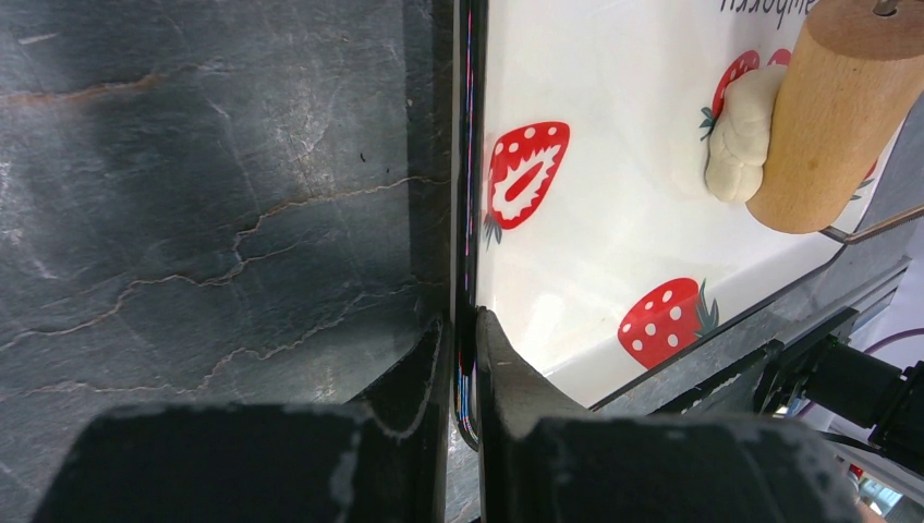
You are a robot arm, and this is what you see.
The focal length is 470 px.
The straight-line distance between the gripper tips and the wooden roller is 0.15 m.
The left/right gap between the gripper fingers and the white strawberry-print rectangular tray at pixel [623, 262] measures 0.07 m right.
Along the gripper's pointing direction, the dough lies ahead of the fingertips by 0.08 m.
The off-center distance of the dough from the gripper centerline is 0.11 m right.
For the fingertips to be even with the white strawberry-print rectangular tray, the arm must advance 0.04 m.
